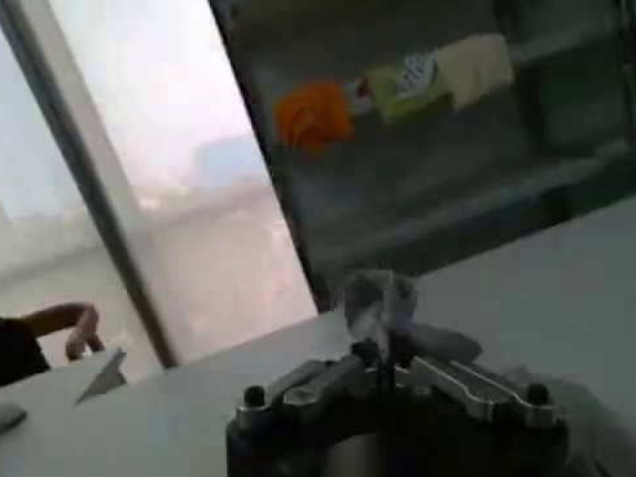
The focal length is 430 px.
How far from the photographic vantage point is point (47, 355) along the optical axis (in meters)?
1.725

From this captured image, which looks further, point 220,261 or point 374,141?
point 220,261

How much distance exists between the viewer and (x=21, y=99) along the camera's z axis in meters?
1.587

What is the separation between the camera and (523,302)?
471mm

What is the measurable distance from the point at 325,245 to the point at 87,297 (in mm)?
1087

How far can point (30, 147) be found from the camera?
1625mm

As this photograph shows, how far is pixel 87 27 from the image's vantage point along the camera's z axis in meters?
1.540

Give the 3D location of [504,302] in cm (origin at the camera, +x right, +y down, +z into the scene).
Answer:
(22.0, 7.5, 48.6)

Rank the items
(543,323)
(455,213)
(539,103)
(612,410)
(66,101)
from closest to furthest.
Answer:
(612,410), (543,323), (455,213), (539,103), (66,101)

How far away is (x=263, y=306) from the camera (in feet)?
5.845

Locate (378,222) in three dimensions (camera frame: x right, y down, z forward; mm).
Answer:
(187, -49, 1288)

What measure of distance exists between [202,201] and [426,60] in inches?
38.90

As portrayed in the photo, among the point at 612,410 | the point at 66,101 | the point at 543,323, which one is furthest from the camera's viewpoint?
the point at 66,101

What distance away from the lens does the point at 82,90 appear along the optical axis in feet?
5.205

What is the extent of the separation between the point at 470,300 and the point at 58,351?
1730 millimetres

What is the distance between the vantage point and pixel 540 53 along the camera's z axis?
3.651 ft

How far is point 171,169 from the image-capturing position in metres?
1.649

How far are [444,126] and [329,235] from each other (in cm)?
58.3

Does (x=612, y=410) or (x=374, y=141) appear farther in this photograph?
(x=374, y=141)

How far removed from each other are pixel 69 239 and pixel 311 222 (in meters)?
0.950

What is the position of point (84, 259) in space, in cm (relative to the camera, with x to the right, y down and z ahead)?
(-89.7, 8.2, 172.3)

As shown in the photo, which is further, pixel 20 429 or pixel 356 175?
pixel 356 175

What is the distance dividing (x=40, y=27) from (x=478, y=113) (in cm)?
154.5
